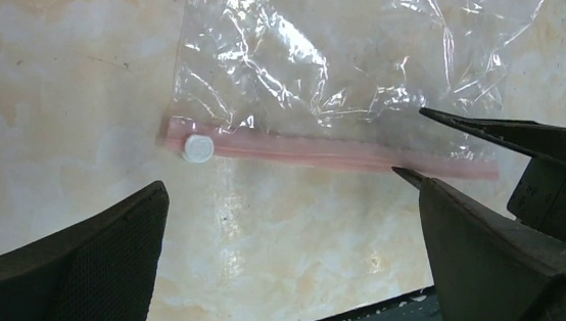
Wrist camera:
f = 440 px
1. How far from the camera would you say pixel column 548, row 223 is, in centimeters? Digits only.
23.8
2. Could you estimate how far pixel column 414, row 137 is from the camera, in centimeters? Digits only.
31.9
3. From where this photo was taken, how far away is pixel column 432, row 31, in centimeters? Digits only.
31.2
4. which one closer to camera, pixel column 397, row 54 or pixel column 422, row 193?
pixel column 422, row 193
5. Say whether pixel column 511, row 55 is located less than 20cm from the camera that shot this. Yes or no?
No
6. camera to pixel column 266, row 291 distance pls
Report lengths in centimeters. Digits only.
27.6
